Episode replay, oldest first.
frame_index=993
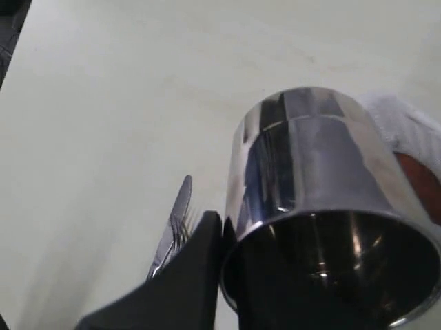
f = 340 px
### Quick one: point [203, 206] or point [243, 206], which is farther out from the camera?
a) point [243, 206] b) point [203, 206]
b) point [203, 206]

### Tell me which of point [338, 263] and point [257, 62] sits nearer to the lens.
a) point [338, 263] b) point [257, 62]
a) point [338, 263]

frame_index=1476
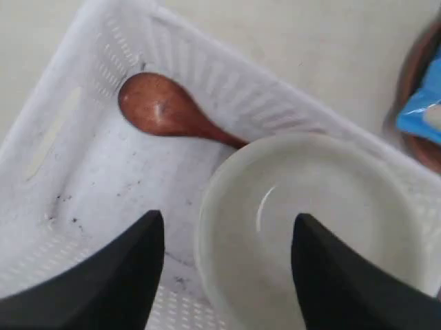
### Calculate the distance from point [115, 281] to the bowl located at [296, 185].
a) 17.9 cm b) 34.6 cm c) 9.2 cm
a) 17.9 cm

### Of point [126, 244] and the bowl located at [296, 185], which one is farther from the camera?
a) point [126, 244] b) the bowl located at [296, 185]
b) the bowl located at [296, 185]

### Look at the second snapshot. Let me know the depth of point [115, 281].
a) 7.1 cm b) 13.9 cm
a) 7.1 cm

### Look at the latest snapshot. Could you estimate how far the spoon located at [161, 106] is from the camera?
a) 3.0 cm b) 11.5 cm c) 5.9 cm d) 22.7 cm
d) 22.7 cm

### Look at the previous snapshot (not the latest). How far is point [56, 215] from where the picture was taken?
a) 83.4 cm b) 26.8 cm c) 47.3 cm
c) 47.3 cm

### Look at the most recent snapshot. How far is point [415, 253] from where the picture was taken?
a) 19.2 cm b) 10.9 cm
a) 19.2 cm

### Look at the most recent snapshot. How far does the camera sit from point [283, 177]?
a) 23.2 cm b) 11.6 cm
a) 23.2 cm

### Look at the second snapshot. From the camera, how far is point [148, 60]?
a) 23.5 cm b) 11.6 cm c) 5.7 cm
a) 23.5 cm

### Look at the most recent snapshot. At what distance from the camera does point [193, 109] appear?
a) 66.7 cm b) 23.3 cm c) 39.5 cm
b) 23.3 cm

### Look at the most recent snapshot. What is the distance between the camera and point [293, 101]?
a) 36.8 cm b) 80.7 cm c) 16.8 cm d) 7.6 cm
c) 16.8 cm

